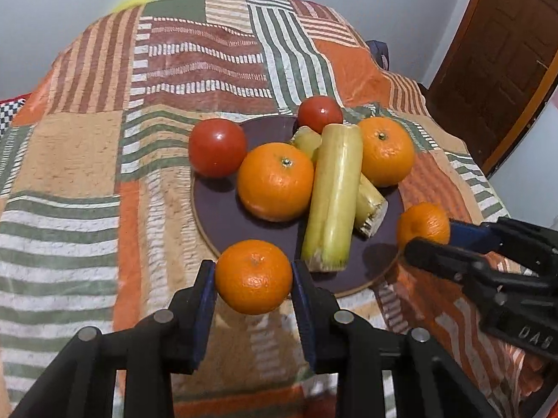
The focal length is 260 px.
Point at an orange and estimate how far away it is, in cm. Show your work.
Pixel: (253, 273)
Endpoints: (215, 277), (292, 277)
Span in pixels = 292 - 215 = 77 px
Actual span ~ 3.2 cm
Distance from the camera = focal length * actual span / span in pixels = 260 * 3.2 / 77 = 10.8 cm
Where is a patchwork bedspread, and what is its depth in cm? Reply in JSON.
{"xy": [74, 231], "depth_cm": 18.5}
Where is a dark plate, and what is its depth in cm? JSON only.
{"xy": [223, 221], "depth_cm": 19.7}
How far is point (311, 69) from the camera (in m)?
0.357
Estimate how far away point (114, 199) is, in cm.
21.5
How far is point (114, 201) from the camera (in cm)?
21.3
